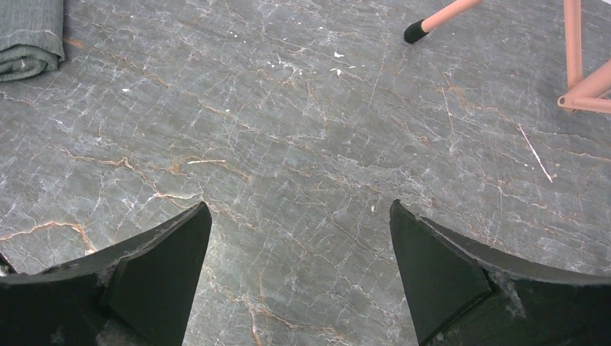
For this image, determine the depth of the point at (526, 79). About 36.7 cm.
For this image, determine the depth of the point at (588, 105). About 28.6 cm.
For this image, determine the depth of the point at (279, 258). About 25.6 cm.
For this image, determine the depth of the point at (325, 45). About 36.2 cm.
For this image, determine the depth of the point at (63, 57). About 31.9 cm.
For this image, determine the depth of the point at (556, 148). About 32.8 cm.
